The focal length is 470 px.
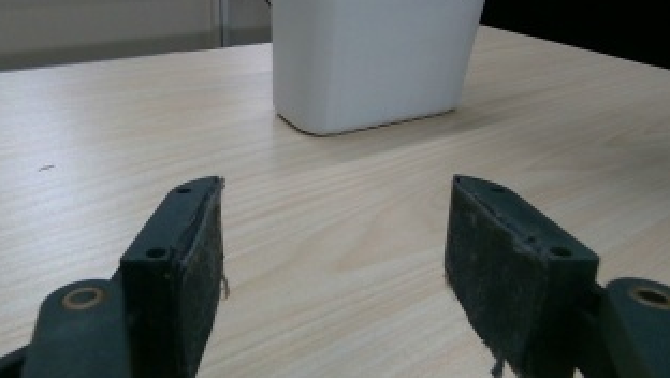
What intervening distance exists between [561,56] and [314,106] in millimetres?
401

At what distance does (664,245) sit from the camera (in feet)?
0.792

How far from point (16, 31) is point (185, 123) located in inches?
53.08

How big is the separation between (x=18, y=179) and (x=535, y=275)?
258 millimetres

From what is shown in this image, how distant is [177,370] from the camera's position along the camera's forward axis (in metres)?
0.072

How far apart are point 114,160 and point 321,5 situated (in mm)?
151

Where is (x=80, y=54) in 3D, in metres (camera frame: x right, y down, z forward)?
(-0.820, -0.433, 1.425)

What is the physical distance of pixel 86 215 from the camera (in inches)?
8.43

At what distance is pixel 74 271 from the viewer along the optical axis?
0.181 metres

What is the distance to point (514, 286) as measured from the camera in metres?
0.080

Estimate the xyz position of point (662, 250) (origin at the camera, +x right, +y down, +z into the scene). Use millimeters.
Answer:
(158, 29, 239)

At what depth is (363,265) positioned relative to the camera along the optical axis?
205 mm

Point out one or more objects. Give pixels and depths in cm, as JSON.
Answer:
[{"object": "holder", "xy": [374, 37], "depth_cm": 29.0}]

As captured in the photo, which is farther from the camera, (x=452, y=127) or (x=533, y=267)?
(x=452, y=127)

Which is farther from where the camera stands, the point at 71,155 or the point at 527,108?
the point at 527,108

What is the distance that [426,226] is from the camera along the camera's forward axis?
0.236 meters

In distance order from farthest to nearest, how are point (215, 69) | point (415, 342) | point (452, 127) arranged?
point (215, 69) > point (452, 127) > point (415, 342)

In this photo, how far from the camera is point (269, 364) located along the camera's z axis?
0.156 metres
